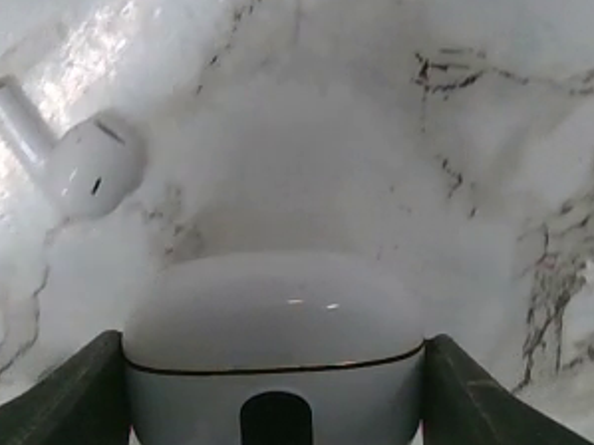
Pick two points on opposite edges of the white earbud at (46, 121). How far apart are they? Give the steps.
Real size ~ 3.2 cm
Endpoints: (2, 77), (123, 198)
Size in the image = sqrt((123 - 2)**2 + (198 - 77)**2) = 171 px
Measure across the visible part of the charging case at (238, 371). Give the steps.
Real size ~ 5.0 cm
Endpoints: (128, 371), (420, 371)
Size in the image = 420 - 128 = 292 px
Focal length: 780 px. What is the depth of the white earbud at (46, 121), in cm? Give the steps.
Depth = focal length * real size / size in the image = 780 * 3.2 / 171 = 14.6 cm
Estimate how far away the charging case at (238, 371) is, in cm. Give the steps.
Depth = focal length * real size / size in the image = 780 * 5.0 / 292 = 13.4 cm
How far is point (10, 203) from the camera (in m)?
0.152
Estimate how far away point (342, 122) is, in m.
0.150
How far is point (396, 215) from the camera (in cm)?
15.6
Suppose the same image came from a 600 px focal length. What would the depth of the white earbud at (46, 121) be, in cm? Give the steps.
Depth = focal length * real size / size in the image = 600 * 3.2 / 171 = 11.2 cm
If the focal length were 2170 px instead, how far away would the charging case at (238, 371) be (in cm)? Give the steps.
Depth = focal length * real size / size in the image = 2170 * 5.0 / 292 = 37.2 cm
